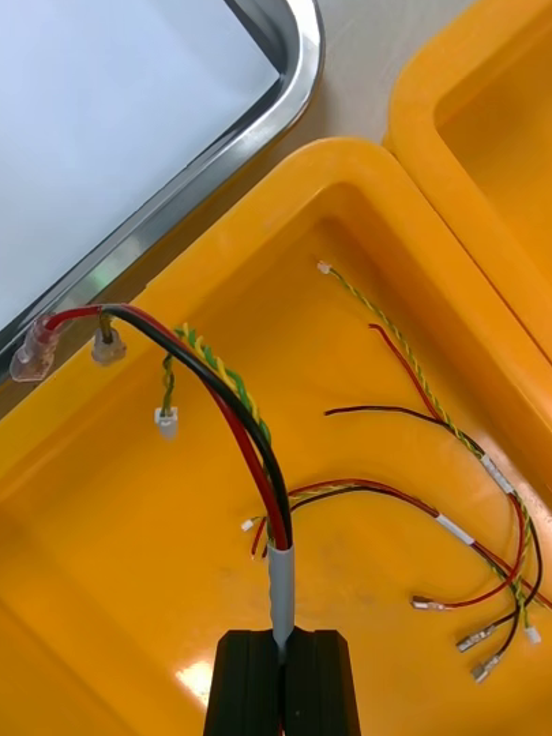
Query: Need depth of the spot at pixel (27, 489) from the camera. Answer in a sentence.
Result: The distance between the lens and the spot at pixel (27, 489) is 277 mm.
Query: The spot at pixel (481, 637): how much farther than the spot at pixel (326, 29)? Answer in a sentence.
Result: Subtracting the depth of the spot at pixel (326, 29) from that of the spot at pixel (481, 637) gives 39 mm.
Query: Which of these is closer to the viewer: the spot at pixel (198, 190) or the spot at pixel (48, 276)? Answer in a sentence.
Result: Out of the spot at pixel (198, 190) and the spot at pixel (48, 276), closest to the camera is the spot at pixel (198, 190).
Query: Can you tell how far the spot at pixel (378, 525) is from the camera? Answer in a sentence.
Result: The camera sees the spot at pixel (378, 525) at a depth of 271 mm.
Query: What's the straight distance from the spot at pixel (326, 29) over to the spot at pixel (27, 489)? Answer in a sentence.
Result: The spot at pixel (27, 489) lies at a distance from the spot at pixel (326, 29) of about 262 mm.
